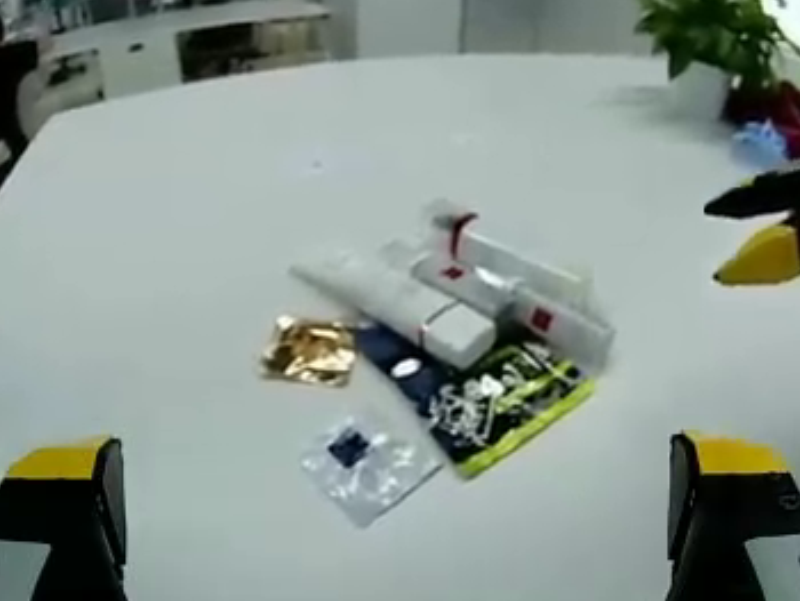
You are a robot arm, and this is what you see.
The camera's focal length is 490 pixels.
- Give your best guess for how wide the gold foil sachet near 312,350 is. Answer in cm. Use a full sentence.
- To grasp the gold foil sachet near 312,350, the gripper must open about 6.5 cm.
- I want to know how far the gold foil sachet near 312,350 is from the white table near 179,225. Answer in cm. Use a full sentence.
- The Euclidean distance from the gold foil sachet near 312,350 to the white table near 179,225 measures 23.9 cm.
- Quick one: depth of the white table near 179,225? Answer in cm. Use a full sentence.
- In camera coordinates, the white table near 179,225 has a depth of 48.2 cm.
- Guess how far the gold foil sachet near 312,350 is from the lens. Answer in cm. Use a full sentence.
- The gold foil sachet near 312,350 appears at a camera distance of 33.9 cm.
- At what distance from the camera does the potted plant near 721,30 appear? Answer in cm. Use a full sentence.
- From the viewpoint of this photo, the potted plant near 721,30 is 70.4 cm away.
